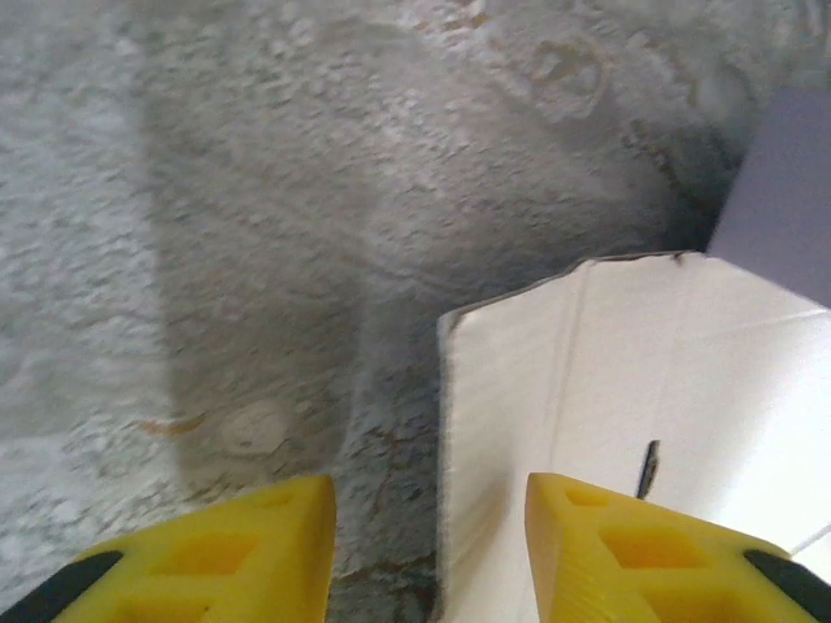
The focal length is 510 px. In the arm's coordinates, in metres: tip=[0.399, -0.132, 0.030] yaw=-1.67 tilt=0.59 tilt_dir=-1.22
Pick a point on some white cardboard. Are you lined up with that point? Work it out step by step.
White cardboard: at (682, 351)
Where the gripper would land: (392, 469)
Gap right in the image ≈ 0.085 m
Gap up in the image ≈ 0.014 m
Image right, in the arm's axes = (cos(yaw), sin(yaw)) = (cos(-1.67), sin(-1.67)) = (-0.099, -0.995)
Image up, in the arm's axes = (-sin(yaw), cos(yaw)) = (0.995, -0.099)
Move = gap right × image right + gap up × image up = 0.085 × (-0.099, -0.995) + 0.014 × (0.995, -0.099) = (0.006, -0.086) m
New position = tip + move = (0.399, -0.132) + (0.006, -0.086) = (0.405, -0.218) m
Distance to move = √(0.006² + (-0.086)²) = 0.086 m
Lined up (within 0.02 m)? 0.086 ≥ 0.02, so no
